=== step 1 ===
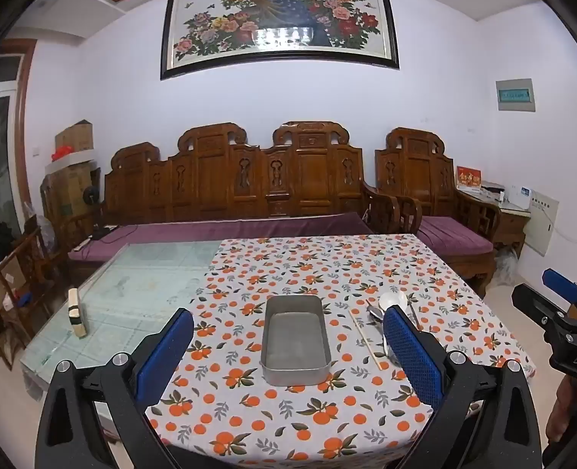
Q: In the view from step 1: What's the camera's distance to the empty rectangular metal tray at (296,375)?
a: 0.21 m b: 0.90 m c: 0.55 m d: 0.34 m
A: d
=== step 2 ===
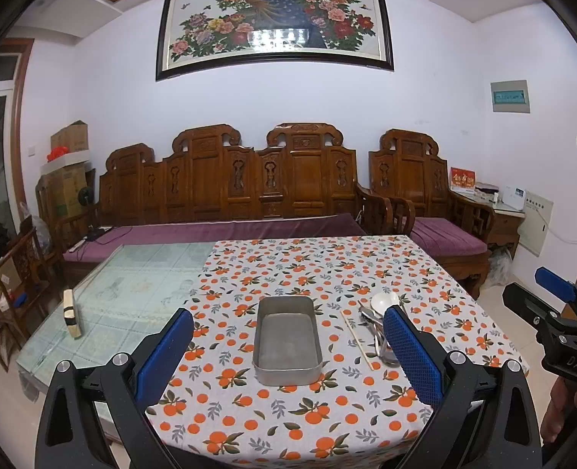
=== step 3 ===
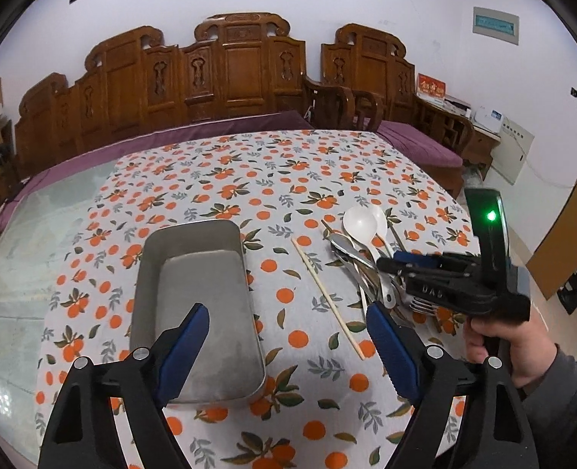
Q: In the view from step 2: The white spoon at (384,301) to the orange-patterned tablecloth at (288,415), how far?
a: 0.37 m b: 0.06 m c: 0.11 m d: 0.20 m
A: a
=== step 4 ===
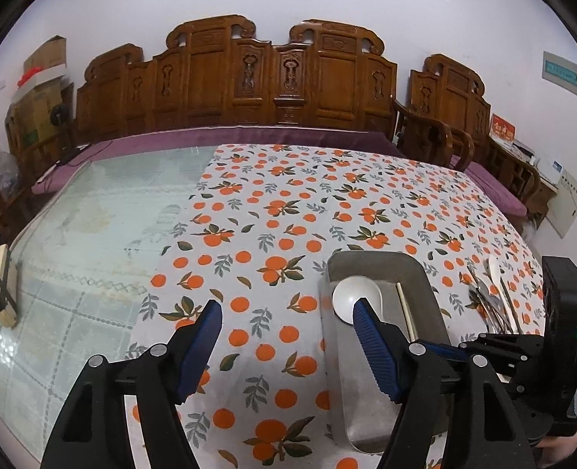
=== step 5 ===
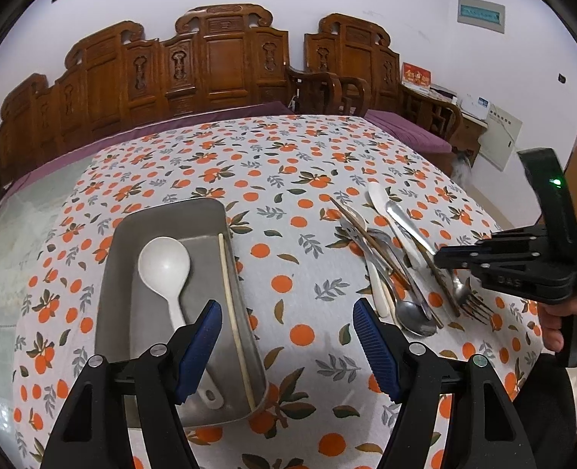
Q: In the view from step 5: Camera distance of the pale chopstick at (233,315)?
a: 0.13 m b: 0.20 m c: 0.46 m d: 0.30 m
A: b
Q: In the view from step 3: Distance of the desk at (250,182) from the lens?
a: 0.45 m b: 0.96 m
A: a
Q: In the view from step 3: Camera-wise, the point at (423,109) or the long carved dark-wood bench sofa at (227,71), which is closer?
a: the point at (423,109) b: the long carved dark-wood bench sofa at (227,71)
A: b
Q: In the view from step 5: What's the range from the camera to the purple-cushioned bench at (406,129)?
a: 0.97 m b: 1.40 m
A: a
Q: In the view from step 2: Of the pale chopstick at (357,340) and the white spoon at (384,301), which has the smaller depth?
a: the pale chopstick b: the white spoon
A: a
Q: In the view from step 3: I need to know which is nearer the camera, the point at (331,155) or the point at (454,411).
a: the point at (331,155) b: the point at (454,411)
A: b
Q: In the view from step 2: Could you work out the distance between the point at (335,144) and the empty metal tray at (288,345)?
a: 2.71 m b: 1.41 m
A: b
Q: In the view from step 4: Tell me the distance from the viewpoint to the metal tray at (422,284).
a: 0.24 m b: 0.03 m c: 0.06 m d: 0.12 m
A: a
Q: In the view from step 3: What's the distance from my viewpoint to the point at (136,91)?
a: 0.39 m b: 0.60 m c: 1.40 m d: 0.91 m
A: d
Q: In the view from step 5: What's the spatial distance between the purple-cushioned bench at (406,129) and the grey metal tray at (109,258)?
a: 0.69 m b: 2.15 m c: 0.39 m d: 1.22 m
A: d
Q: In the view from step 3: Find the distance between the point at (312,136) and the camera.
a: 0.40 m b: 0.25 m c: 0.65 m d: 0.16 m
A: c
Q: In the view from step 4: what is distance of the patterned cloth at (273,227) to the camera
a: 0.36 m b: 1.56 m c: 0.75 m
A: a
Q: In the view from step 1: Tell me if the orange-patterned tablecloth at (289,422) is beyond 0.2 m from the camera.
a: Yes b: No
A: a
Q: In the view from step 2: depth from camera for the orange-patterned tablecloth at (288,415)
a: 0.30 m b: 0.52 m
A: a
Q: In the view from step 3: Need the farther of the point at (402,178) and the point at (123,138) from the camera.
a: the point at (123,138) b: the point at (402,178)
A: a
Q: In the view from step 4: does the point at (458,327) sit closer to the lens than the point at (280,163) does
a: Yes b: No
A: a
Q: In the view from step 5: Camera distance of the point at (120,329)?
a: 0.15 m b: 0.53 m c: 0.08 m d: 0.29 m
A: a
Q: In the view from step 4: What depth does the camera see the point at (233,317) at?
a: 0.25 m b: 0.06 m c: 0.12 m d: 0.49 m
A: a
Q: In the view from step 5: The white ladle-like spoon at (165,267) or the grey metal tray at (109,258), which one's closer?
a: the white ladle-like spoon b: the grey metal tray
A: b
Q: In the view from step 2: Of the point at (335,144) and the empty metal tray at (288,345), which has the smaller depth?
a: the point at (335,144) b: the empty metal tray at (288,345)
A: b
